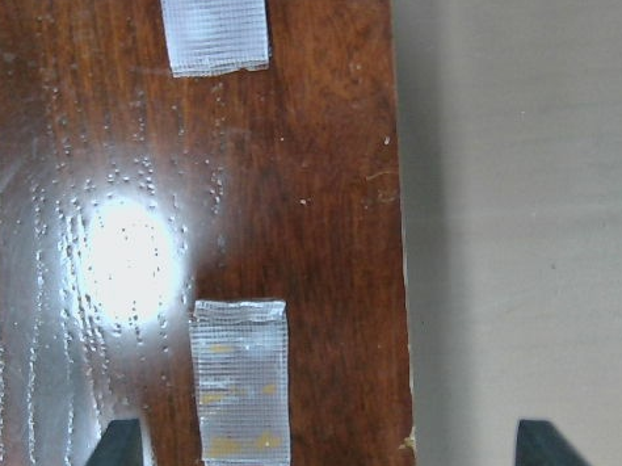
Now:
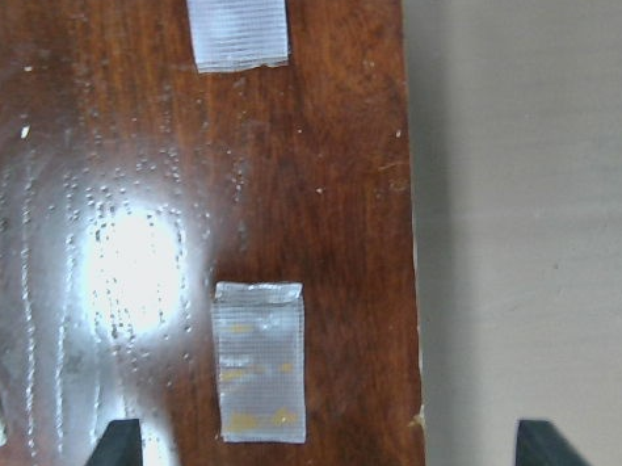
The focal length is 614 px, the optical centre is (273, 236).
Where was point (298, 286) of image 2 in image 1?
[281, 303]
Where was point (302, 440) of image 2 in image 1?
[287, 464]
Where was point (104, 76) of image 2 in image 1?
[73, 81]
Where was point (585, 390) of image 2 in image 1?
[583, 393]
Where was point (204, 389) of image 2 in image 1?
[183, 412]
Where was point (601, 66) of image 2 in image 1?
[600, 61]
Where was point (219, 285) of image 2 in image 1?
[198, 303]
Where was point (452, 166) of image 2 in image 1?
[446, 165]
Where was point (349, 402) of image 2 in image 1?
[337, 424]
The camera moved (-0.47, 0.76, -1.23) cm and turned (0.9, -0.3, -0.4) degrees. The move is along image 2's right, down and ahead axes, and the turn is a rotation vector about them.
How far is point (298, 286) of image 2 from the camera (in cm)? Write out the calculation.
Same point in image 1: (281, 303)
Lens distortion: small
Corrected for the turn = (281, 303) rotated by (-0.9, 0.3, 0.4) degrees = (284, 313)
Disparity in y = 313 - 286 = 27 px
Pixels from centre = 313 - 236 = 77 px
Depth = (focal length × move down - pixels from centre × move ahead) / disparity = (614 × 0.76 - 77 × (-1.23)) / 27 = (466.64 - (-94.71)) / 27 = 561.35 / 27 = 20.8 cm
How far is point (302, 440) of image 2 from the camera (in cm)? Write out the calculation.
Same point in image 1: (287, 464)
Lens distortion: small
Corrected for the turn = (287, 464) rotated by (-0.9, 0.3, 0.4) degrees = (289, 475)
Disparity in y = 475 - 440 = 35 px
Pixels from centre = 475 - 236 = 239 px
Depth = (focal length × move down - pixels from centre × move ahead) / disparity = (614 × 0.76 - 239 × (-1.23)) / 35 = (466.64 - (-293.97)) / 35 = 760.61 / 35 = 21.7 cm
